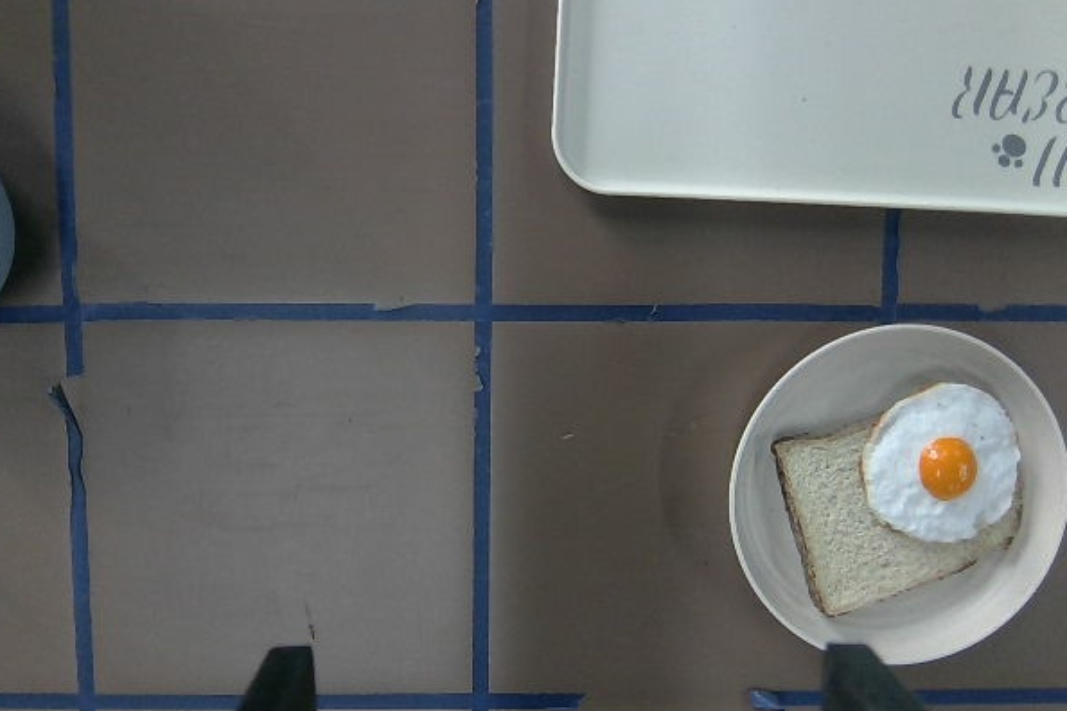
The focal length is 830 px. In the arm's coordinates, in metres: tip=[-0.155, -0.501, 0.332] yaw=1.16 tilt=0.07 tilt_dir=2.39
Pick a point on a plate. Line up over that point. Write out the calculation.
Plate: pixel (854, 377)
Where the gripper would land: (509, 439)
Error right in the picture ≈ 0.201 m
Error up in the picture ≈ 0.033 m
Picture right, in the arm's axes = (cos(yaw), sin(yaw)) = (cos(1.16), sin(1.16)) = (0.399, 0.917)
Picture up, in the arm's axes = (-sin(yaw), cos(yaw)) = (-0.917, 0.399)
Move = error right · picture right + error up · picture up = 0.201 · (0.399, 0.917) + 0.033 · (-0.917, 0.399) = (0.050, 0.197) m
New position = tip + move = (-0.155, -0.501) + (0.050, 0.197) = (-0.105, -0.304) m
Distance to move = √(0.050² + 0.197²) = 0.203 m
Already lined up (within 0.02 m)? 0.203 ≥ 0.02, so no
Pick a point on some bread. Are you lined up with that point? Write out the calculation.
Bread: pixel (857, 561)
Where the gripper would land: (509, 439)
Error right in the picture ≈ 0.201 m
Error up in the picture ≈ -0.074 m
Picture right, in the arm's axes = (cos(yaw), sin(yaw)) = (cos(1.16), sin(1.16)) = (0.399, 0.917)
Picture up, in the arm's axes = (-sin(yaw), cos(yaw)) = (-0.917, 0.399)
Move = error right · picture right + error up · picture up = 0.201 · (0.399, 0.917) + (-0.074) · (-0.917, 0.399) = (0.148, 0.155) m
New position = tip + move = (-0.155, -0.501) + (0.148, 0.155) = (-0.007, -0.346) m
Distance to move = √(0.148² + 0.155²) = 0.214 m
Lined up (within 0.02 m)? 0.214 ≥ 0.02, so no
